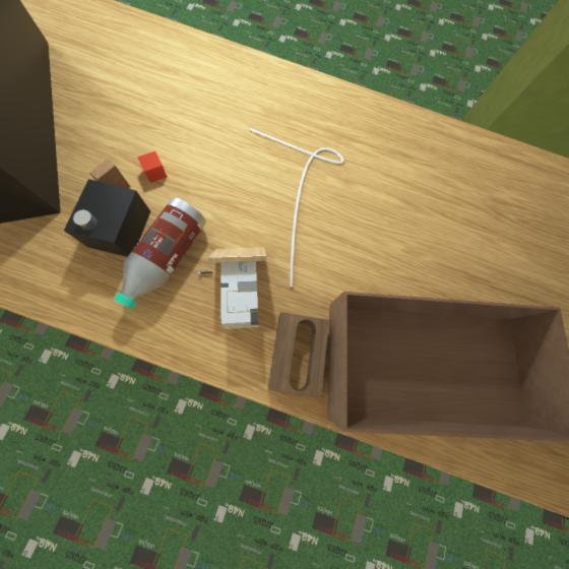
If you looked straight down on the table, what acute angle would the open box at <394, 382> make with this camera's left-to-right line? Roughly 3°
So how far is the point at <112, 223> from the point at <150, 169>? Roughly 0.13 m
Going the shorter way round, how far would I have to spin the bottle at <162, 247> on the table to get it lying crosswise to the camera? Roughly 62°
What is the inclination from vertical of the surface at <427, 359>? Roughly 90°
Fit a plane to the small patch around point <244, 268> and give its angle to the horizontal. Roughly 0°
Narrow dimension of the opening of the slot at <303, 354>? Roughly 0.03 m
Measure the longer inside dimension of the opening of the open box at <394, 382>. Roughly 0.33 m
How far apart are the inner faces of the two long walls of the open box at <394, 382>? Roughly 0.18 m
